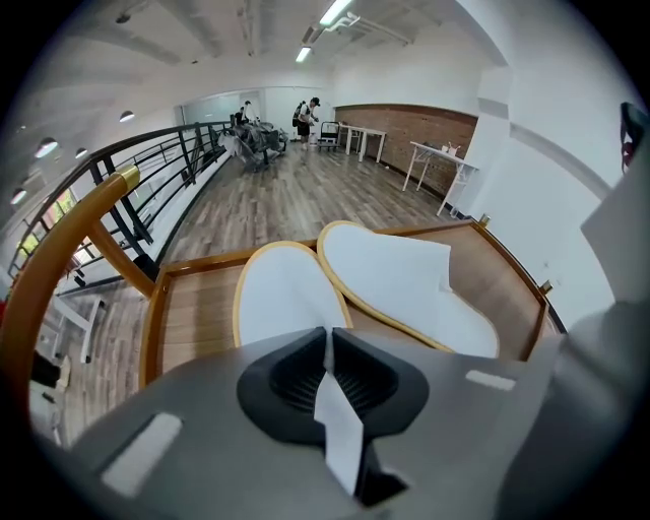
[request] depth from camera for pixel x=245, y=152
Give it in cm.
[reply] 206.3 cm, roughly.
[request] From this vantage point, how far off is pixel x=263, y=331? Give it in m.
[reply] Close to 0.103 m.
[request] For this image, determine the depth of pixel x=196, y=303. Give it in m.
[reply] Roughly 0.138 m.
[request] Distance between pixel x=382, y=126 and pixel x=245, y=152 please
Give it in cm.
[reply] Roughly 308.6 cm in a straight line.
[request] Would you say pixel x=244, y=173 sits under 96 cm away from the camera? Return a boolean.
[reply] false
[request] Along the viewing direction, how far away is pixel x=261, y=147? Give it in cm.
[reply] Looks like 283.9 cm.
